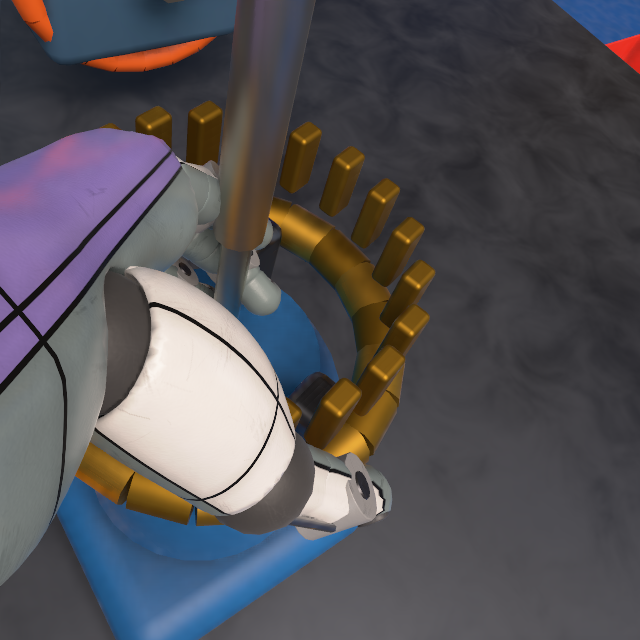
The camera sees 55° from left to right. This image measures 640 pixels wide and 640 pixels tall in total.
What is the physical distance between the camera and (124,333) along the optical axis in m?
0.086

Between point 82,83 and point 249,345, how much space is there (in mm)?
554

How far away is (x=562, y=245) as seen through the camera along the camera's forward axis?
58.8 cm

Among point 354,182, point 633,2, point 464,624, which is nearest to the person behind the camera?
point 354,182

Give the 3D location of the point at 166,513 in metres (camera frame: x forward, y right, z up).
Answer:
(0.194, -0.049, -0.061)

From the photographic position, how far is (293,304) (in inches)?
10.62

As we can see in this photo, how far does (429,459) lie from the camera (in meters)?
0.438

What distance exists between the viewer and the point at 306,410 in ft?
0.710

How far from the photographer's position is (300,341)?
0.854 ft

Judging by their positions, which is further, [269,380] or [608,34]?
[608,34]

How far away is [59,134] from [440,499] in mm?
430

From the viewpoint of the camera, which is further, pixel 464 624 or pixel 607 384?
pixel 607 384

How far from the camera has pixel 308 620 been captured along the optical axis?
14.35 inches

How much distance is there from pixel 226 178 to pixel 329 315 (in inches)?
12.85

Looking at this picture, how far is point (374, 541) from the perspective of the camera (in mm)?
398

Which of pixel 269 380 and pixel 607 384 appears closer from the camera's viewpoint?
pixel 269 380

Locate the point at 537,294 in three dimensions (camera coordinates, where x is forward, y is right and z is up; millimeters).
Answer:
(546, 194, 23)

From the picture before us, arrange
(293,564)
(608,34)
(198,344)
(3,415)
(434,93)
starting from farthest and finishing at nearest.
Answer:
(608,34) > (434,93) > (293,564) > (198,344) > (3,415)

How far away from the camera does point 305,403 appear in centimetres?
21.7

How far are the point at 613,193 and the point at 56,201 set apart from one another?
0.671 meters

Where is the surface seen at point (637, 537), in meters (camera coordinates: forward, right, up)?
(0.440, 0.228, -0.156)

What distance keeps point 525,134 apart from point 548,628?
1.620 ft

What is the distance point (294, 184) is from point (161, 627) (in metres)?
0.226
